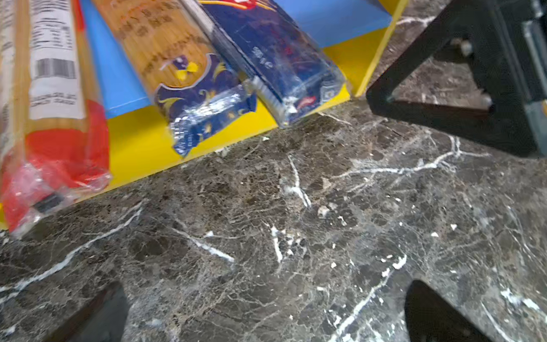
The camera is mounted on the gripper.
The dark blue Barilla box near (248, 16) and pixel (88, 113): distance?
15.4 cm.
What depth would a depth sensor at the camera report for pixel (417, 112)?
14.7 cm.
Please compute the straight-line distance between pixel (99, 333) and pixel (386, 197).
35.8 cm.
Of the dark blue Barilla box near (248, 16) and pixel (119, 339), which has the smaller depth?
Pixel (119, 339).
Is pixel (99, 333) in excess of 15 cm from the lens? True or false?
False.
What's the depth to pixel (88, 113)?
22.2 cm.
